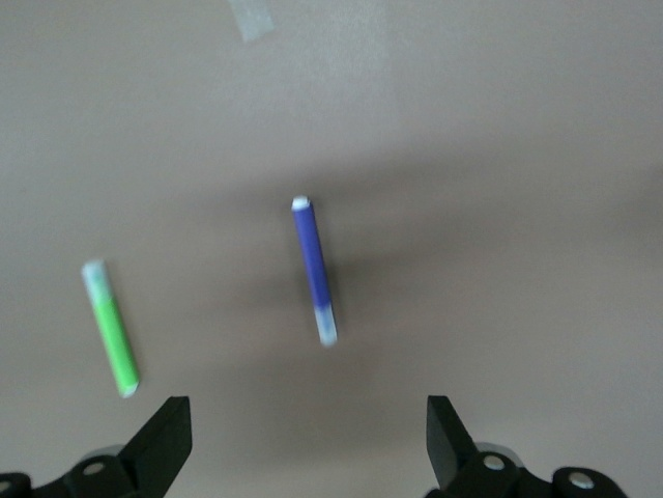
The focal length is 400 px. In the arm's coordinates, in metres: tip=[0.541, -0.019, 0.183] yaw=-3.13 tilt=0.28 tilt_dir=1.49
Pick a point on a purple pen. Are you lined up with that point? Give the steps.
Purple pen: pixel (314, 273)
Where the gripper would land: (327, 245)
Offset right in the picture ≈ -0.011 m
Offset up in the picture ≈ -0.021 m
Picture right, in the arm's axes = (cos(yaw), sin(yaw)) = (cos(-3.13), sin(-3.13)) = (-1.000, -0.012)
Picture up, in the arm's axes = (-sin(yaw), cos(yaw)) = (0.012, -1.000)
Move = offset right × picture right + offset up × picture up = -0.011 × (-1.000, -0.012) + (-0.021) × (0.012, -1.000) = (0.011, 0.021) m
New position = tip + move = (0.541, -0.019) + (0.011, 0.021) = (0.552, 0.002) m
Distance to move = √(0.011² + 0.021²) = 0.024 m
Lined up (within 0.02 m)? 0.024 ≥ 0.02, so no
